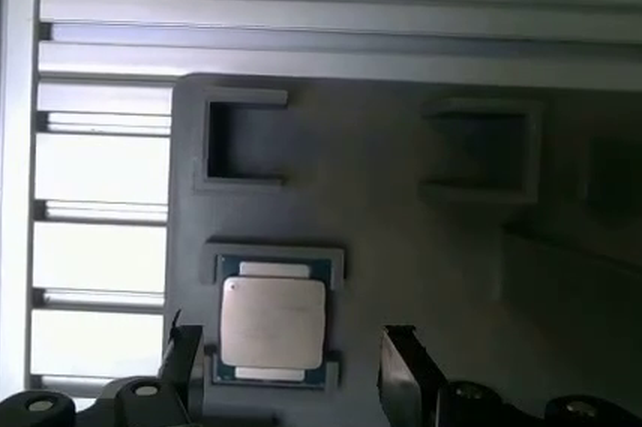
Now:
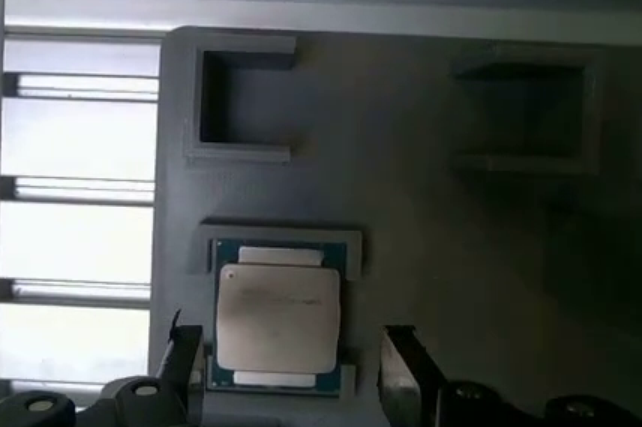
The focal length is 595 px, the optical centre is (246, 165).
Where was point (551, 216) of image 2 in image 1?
[506, 235]
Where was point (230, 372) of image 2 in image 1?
[232, 368]
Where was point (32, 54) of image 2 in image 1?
[61, 95]
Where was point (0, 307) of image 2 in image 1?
[34, 313]
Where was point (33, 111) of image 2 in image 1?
[63, 144]
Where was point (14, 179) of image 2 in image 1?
[45, 202]
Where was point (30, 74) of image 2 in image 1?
[60, 112]
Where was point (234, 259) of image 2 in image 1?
[236, 273]
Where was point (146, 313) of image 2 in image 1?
[160, 318]
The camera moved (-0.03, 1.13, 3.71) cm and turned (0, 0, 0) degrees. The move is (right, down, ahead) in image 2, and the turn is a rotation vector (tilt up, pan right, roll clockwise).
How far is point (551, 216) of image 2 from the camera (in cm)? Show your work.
Same point in image 1: (506, 235)
Lens distortion: small
Without the rotation = (506, 235) rotated by (0, 0, 0) degrees = (506, 235)
Parallax in x = 506 - 551 = -45 px
Pixels from centre = 506 - 246 = 260 px
Depth = (focal length * move right - pixels from centre * move ahead) / parallax = (595 * (-0.03) - 260 * 3.71) / (-45) = (-17.85 - 964.6) / (-45) = -982.45 / (-45) = 21.8 cm
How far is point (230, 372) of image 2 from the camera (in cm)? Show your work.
Same point in image 1: (232, 368)
Lens distortion: small
Without the rotation = (232, 368) rotated by (0, 0, 0) degrees = (232, 368)
Parallax in y = 368 - 372 = -4 px, too small to triangulate
Depth ~ 20.8 cm
